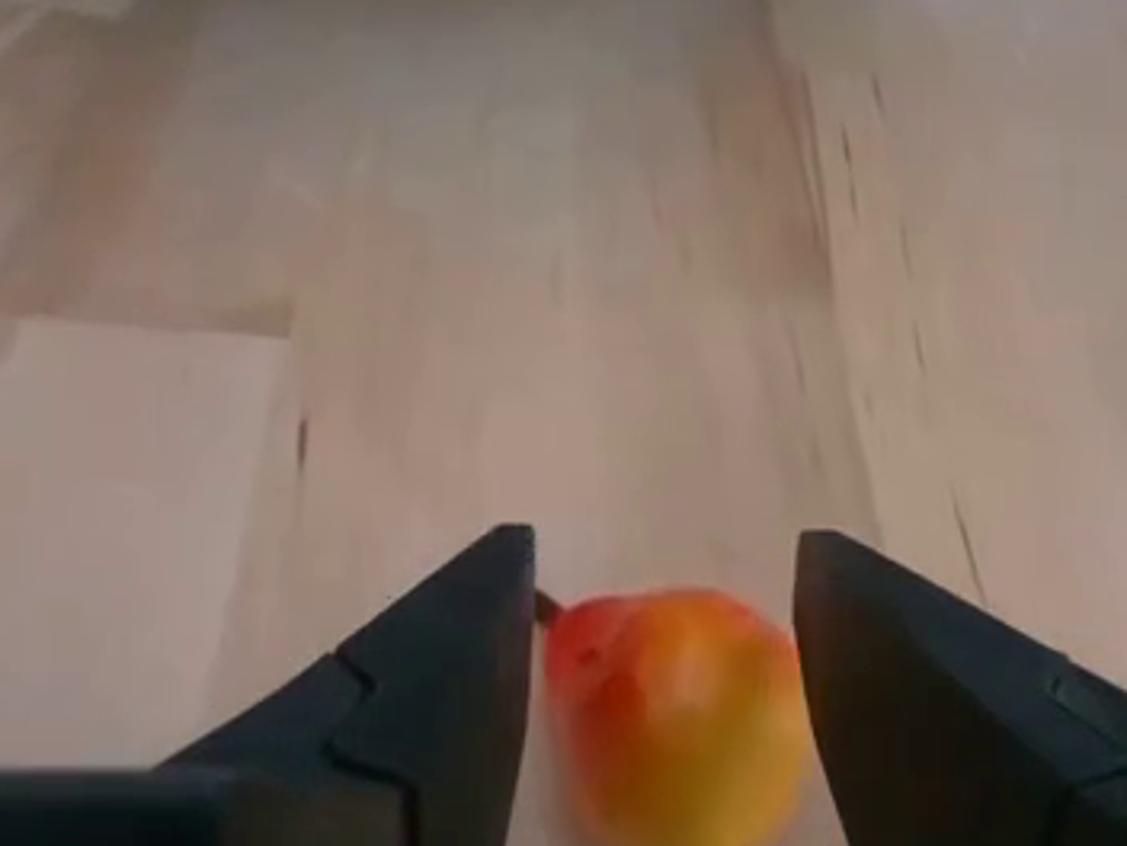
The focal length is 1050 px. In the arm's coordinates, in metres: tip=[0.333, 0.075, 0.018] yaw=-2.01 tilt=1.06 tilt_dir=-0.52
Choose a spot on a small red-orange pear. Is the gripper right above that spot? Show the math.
Small red-orange pear: pixel (677, 706)
Where the gripper would land: (670, 606)
Offset right in the picture ≈ 0.001 m
Offset up in the picture ≈ -0.011 m
Picture right, in the arm's axes = (cos(yaw), sin(yaw)) = (cos(-2.01), sin(-2.01)) = (-0.425, -0.905)
Picture up, in the arm's axes = (-sin(yaw), cos(yaw)) = (0.905, -0.425)
Move = offset right * picture right + offset up * picture up = 0.001 * (-0.425, -0.905) + (-0.011) * (0.905, -0.425) = (-0.010, 0.004) m
New position = tip + move = (0.333, 0.075) + (-0.010, 0.004) = (0.323, 0.079) m
Length of the move = sqrt((-0.010)^2 + 0.004^2) = 0.011 m
Lined up (within 0.02 m)? 0.011 < 0.02, so yes
